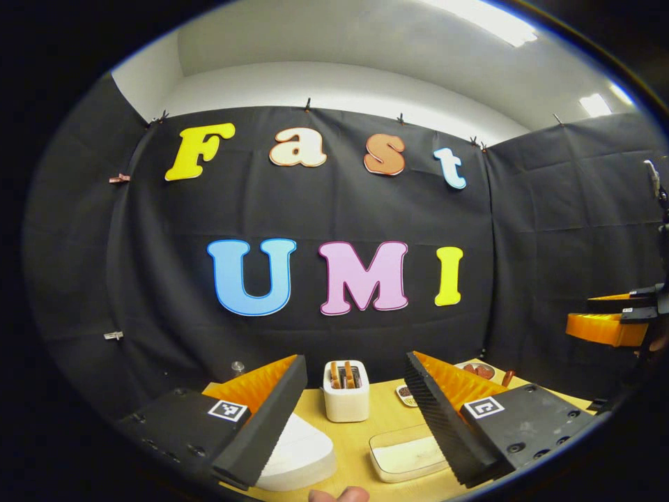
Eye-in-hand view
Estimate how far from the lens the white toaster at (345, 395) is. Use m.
Roughly 0.453 m.

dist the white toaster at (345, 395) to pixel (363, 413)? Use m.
Roughly 0.098 m.

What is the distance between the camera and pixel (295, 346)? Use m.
Roughly 0.758 m.

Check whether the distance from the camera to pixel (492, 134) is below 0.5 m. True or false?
False.

